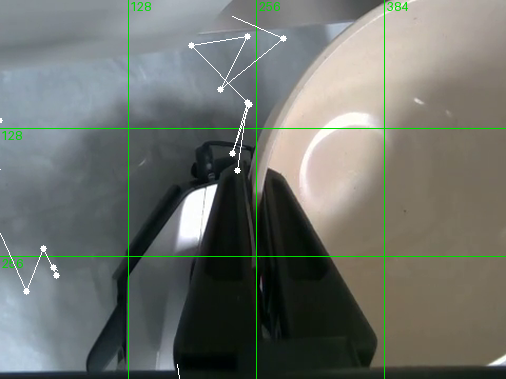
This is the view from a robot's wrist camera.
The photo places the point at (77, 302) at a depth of 62.7 centimeters.
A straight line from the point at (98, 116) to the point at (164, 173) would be 15.3 centimeters long.
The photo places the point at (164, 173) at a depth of 64.5 centimeters.
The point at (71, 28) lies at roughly 36.4 centimeters from the camera.
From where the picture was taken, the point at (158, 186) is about 64.6 centimeters away.
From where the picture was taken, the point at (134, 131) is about 60.4 centimeters away.
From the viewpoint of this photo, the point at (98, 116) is 57.1 centimeters away.
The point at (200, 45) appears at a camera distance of 62.5 centimeters.
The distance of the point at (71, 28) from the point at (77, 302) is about 49.1 centimeters.
